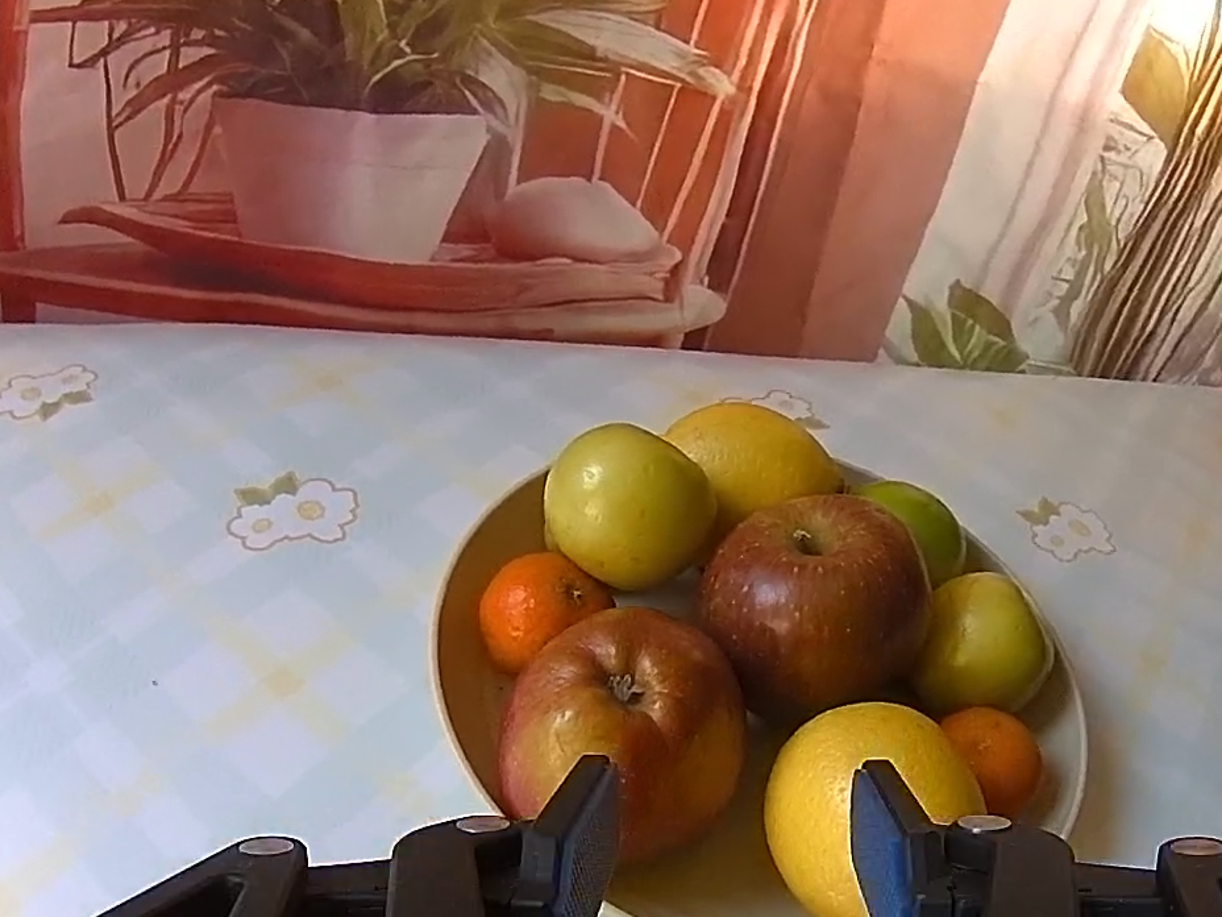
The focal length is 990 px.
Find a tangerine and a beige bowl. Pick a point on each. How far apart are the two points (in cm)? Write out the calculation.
Tangerine: pixel (543, 592), depth ≈ 26.5 cm
Beige bowl: pixel (719, 901), depth ≈ 24.3 cm
Difference in the image plane ≈ 9.2 cm
Depth difference = 26.5 - 24.3 = 2.2 cm
Distance = √(difference in the image plane² + depth difference²) = √(9.2² + 2.2²) = 9.5 cm
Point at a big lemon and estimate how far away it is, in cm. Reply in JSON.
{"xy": [814, 771], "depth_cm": 22.5}
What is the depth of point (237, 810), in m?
0.230
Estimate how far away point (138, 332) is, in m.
0.369
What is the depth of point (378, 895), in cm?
9.3
